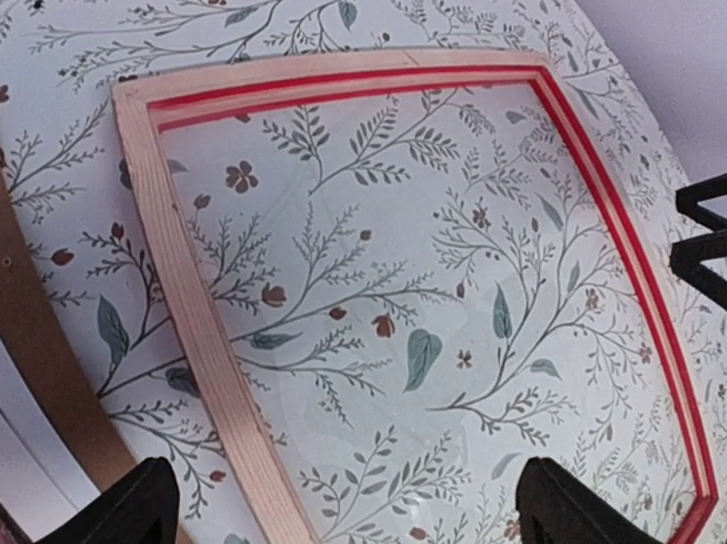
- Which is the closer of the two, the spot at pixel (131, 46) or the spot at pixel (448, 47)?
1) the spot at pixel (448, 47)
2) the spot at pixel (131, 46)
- 2
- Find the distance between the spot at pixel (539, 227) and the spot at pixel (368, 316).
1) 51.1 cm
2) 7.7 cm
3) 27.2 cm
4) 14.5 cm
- 4
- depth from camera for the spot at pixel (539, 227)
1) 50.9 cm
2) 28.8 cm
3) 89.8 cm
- 2
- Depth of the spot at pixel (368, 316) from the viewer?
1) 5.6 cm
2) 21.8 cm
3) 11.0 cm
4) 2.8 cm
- 2
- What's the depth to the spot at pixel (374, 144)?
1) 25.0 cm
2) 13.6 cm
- 1
